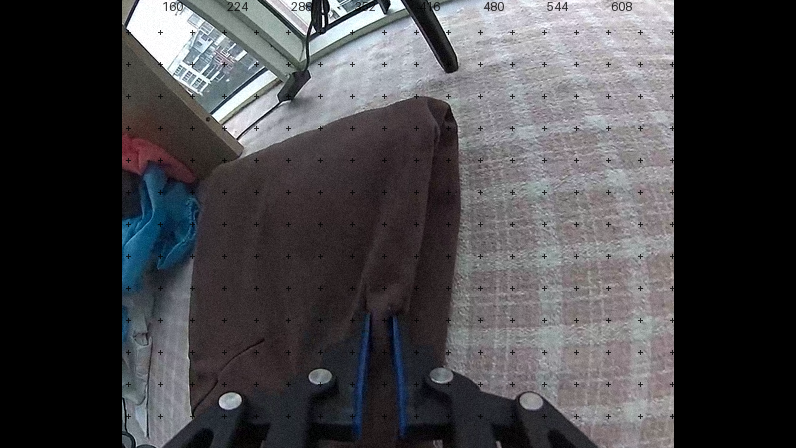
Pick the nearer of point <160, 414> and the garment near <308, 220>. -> The garment near <308, 220>.
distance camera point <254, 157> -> 20.3 centimetres.
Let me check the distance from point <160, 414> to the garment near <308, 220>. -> 43.2 centimetres.
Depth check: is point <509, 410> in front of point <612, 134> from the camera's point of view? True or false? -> True.
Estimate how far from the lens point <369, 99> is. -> 25.2 centimetres.
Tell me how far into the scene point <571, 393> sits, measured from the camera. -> 9.8 centimetres.
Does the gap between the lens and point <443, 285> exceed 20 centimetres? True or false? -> False.
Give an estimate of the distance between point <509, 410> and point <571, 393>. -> 6.3 centimetres.
